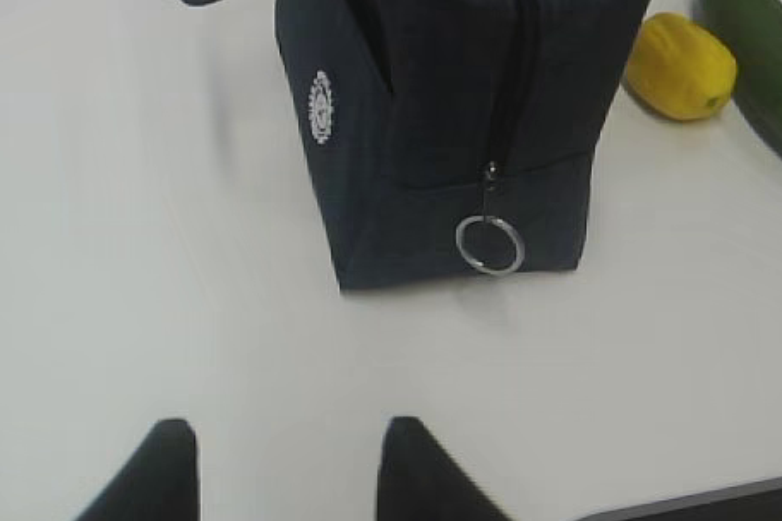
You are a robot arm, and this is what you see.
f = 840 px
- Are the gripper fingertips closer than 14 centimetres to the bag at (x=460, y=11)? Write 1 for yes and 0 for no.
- 0
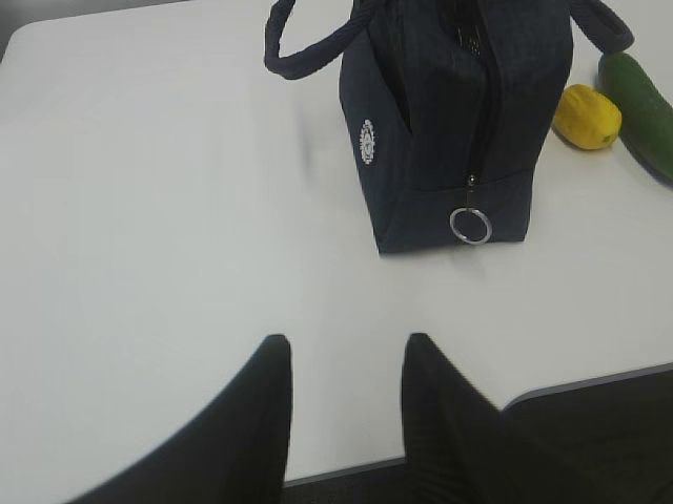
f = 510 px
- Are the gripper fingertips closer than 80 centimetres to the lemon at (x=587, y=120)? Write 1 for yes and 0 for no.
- 1
